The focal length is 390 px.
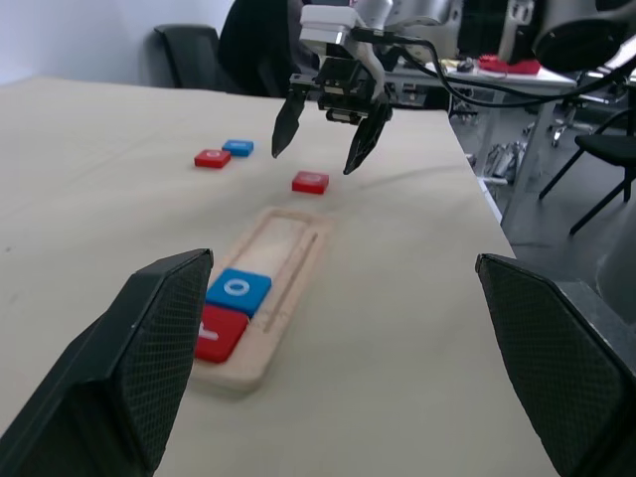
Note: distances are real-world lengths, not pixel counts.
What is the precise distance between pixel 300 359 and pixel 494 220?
242 mm

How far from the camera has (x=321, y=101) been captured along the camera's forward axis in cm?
34.5

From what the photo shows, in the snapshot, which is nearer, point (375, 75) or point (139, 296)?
point (139, 296)

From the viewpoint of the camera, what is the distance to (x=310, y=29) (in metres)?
0.291

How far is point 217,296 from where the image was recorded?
21.3 cm

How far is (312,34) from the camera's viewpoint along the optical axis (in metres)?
0.290

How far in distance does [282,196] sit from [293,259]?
11.4cm

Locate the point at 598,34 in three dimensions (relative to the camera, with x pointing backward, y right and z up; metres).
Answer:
(-0.295, 0.215, 0.160)

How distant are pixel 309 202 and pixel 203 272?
0.874ft

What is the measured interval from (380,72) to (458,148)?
24.4cm

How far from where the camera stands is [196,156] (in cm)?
42.1

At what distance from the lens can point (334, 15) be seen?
0.941ft

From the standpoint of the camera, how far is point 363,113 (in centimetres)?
34.7

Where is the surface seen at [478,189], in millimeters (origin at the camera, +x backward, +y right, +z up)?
(-414, 171, 56)

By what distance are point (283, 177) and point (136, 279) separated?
1.117 feet

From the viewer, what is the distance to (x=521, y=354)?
0.082 m

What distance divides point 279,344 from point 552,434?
0.147 metres

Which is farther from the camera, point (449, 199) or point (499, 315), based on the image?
point (449, 199)

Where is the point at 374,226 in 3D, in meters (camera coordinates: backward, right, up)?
(-0.327, 0.047, 0.013)

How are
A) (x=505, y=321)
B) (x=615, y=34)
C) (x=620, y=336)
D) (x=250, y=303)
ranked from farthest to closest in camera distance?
(x=615, y=34) → (x=250, y=303) → (x=505, y=321) → (x=620, y=336)

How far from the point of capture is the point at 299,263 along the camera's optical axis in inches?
10.46

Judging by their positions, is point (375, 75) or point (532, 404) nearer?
point (532, 404)

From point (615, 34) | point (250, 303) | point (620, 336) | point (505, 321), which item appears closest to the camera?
point (620, 336)
